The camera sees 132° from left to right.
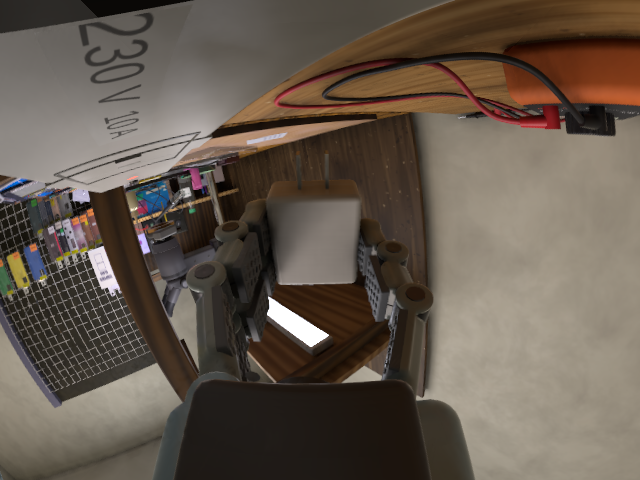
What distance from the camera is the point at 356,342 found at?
55.3cm

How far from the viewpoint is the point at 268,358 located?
0.585 metres

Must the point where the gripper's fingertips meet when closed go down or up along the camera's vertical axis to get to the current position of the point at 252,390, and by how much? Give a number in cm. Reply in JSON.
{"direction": "down", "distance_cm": 1.9}

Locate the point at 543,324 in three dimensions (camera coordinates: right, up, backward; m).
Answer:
(0.469, -0.177, -0.431)

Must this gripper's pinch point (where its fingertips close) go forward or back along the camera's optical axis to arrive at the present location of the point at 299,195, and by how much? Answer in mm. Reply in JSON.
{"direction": "back", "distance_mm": 24}

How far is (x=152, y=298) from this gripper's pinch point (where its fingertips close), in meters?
0.274

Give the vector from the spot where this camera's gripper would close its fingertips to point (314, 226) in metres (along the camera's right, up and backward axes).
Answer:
(0.000, 0.007, 0.018)

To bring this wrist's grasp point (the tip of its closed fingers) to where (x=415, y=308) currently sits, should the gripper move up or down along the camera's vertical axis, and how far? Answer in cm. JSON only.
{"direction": "down", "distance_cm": 2.3}

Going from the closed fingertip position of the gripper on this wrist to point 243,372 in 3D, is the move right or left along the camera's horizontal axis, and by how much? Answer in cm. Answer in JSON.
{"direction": "left", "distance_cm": 2.4}

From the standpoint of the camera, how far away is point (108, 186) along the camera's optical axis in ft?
0.366

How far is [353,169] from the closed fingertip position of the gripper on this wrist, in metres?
0.593

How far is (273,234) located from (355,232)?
0.039 meters

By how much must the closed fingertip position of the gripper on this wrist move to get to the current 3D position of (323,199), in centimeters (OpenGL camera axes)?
(0.4, 1.9, 2.5)

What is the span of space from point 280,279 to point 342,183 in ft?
0.194

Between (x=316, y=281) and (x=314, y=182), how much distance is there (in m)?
0.051

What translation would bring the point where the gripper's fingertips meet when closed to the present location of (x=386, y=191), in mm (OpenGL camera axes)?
(161, 116, -495)

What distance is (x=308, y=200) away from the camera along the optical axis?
0.121 m

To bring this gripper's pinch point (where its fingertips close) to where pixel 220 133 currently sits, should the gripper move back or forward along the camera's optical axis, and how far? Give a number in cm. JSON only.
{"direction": "forward", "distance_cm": 16.5}

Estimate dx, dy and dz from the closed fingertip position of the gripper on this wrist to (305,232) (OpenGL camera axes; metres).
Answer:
(-0.004, 0.005, 0.017)

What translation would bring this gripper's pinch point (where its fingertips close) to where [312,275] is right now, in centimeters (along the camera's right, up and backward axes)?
(-0.1, -1.7, 0.2)
